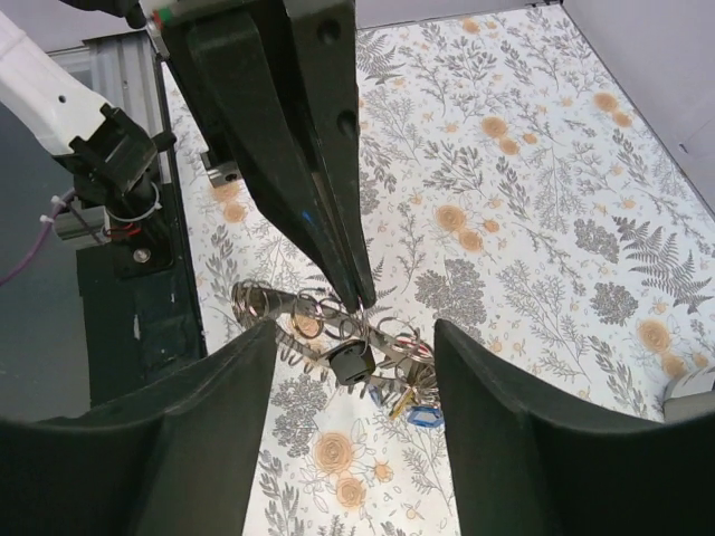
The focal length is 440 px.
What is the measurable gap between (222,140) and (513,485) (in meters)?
0.180

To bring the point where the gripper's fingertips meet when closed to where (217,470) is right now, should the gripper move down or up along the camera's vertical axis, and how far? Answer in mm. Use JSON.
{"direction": "down", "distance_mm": 20}

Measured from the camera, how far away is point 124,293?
20.33 inches

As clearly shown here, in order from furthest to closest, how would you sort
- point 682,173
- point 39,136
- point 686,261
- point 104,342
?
1. point 682,173
2. point 686,261
3. point 104,342
4. point 39,136

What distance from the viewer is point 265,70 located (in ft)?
0.470

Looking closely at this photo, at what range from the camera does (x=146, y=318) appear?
50.6cm

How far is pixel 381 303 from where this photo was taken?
0.530 metres

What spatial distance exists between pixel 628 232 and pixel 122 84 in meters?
0.759

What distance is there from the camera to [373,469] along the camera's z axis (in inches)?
17.86

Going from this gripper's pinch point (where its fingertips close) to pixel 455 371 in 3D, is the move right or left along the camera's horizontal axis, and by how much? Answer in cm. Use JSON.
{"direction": "right", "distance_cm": 2.7}

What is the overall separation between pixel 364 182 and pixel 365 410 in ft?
0.984

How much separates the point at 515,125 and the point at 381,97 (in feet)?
0.683

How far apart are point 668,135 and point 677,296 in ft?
0.913

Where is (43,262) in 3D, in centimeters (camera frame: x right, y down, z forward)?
(-38.2, -1.2, 52.6)

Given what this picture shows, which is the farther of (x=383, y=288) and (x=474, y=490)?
(x=383, y=288)

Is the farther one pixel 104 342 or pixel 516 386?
pixel 104 342

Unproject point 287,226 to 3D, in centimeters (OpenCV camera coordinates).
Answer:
(-3.3, -2.2, 20.7)

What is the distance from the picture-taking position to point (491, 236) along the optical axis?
1.899 ft

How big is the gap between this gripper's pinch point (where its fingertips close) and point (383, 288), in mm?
390

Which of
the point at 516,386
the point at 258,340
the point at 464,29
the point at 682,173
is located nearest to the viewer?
the point at 516,386

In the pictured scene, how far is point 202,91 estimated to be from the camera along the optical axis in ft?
0.497

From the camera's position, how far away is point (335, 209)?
0.578 ft

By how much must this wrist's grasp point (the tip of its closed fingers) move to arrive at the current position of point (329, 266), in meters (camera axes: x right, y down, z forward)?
(-0.011, -0.022, 0.036)

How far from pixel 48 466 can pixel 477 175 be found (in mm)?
628

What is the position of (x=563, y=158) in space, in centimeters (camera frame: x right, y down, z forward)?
(30.3, -16.9, 64.2)

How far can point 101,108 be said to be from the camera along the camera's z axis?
42.4cm
